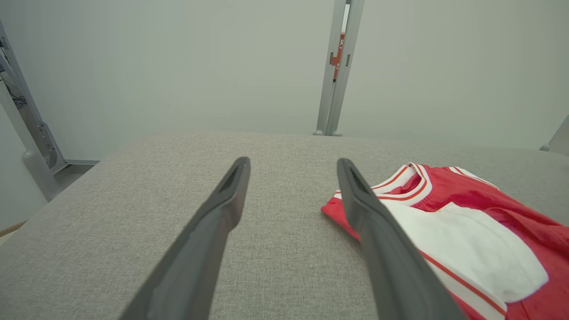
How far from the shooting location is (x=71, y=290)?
172mm

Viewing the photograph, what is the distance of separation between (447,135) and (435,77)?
0.805ft

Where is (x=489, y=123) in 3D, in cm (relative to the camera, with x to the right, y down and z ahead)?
(76.7, -10.9, 79.0)

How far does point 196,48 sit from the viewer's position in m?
0.63

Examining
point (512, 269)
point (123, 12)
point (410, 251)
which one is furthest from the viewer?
point (123, 12)

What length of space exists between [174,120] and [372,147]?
640 millimetres

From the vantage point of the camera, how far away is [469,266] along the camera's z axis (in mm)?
168

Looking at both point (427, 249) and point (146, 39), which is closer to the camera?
point (427, 249)

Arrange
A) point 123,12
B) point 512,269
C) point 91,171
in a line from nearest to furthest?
point 512,269 < point 91,171 < point 123,12

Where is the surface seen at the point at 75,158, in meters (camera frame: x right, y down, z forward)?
(-0.793, 0.021, 0.790)

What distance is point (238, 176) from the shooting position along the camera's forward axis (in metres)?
0.09

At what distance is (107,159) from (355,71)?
0.67 m

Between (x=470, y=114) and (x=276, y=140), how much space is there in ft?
2.55

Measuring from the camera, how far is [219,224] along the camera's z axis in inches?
2.89

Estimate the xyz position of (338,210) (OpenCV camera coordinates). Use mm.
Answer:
(59, 63, 238)

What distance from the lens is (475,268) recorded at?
167mm

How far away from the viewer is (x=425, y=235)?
0.20 m

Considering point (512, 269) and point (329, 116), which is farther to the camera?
point (329, 116)

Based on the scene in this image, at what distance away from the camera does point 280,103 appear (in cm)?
72.6

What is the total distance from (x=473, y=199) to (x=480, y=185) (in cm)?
3.0

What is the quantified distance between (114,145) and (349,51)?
867 millimetres

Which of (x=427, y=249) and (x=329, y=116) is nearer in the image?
(x=427, y=249)

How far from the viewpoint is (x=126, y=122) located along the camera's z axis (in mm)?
730
